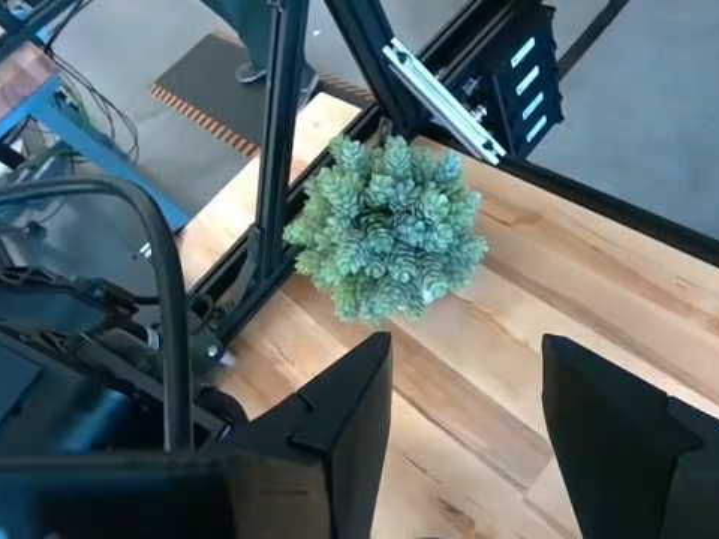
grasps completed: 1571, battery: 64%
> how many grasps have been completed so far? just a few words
1571 grasps
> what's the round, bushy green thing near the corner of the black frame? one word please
plant
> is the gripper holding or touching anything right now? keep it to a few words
no, it looks empty
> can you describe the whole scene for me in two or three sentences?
a gripper with two black fingers is open above a light wooden tabletop, with a bushy green succulent-like plant sitting near the corner of a black metal frame. cables and equipment crowd the left side, and beyond the table there's a grey floor with a dark mat edged in striped tape. part of a person's leg and shoe can be seen near the top.
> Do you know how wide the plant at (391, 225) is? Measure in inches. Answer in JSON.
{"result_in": 5.3}
